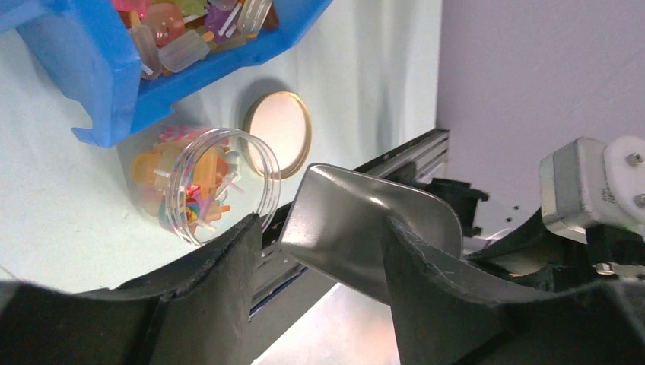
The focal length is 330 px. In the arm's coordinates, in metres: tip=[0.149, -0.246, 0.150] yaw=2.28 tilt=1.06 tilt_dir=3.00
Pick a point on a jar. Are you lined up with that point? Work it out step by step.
Jar: pixel (198, 185)
Spot straight below the gripper: (192, 186)
Gap right in the picture ~ 0.006 m
Gap up in the picture ~ -0.001 m
Picture right, in the arm's axes = (cos(yaw), sin(yaw)) = (cos(2.28), sin(2.28)) = (-0.651, 0.759)
Picture up, in the arm's axes = (-sin(yaw), cos(yaw)) = (-0.759, -0.651)
Move = gap right * picture right + gap up * picture up = 0.006 * (-0.651, 0.759) + (-0.001) * (-0.759, -0.651) = (-0.003, 0.005) m
Goal = tip + move = (0.149, -0.246) + (-0.003, 0.005) = (0.146, -0.241) m
Length of the move = sqrt((-0.003)**2 + 0.005**2) = 0.006 m
Lined up (within 0.02 m)? 0.006 < 0.02, so yes
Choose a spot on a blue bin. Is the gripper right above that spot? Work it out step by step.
Blue bin: pixel (124, 113)
Spot straight below the gripper: (192, 186)
Gap right in the picture ~ -0.050 m
Gap up in the picture ~ 0.049 m
Picture right, in the arm's axes = (cos(yaw), sin(yaw)) = (cos(2.28), sin(2.28)) = (-0.651, 0.759)
Picture up, in the arm's axes = (-sin(yaw), cos(yaw)) = (-0.759, -0.651)
Move = gap right * picture right + gap up * picture up = -0.050 * (-0.651, 0.759) + 0.049 * (-0.759, -0.651) = (-0.005, -0.070) m
Goal = tip + move = (0.149, -0.246) + (-0.005, -0.070) = (0.144, -0.316) m
Length of the move = sqrt((-0.005)**2 + (-0.070)**2) = 0.070 m
Lined up (within 0.02 m)? 0.070 >= 0.02, so no
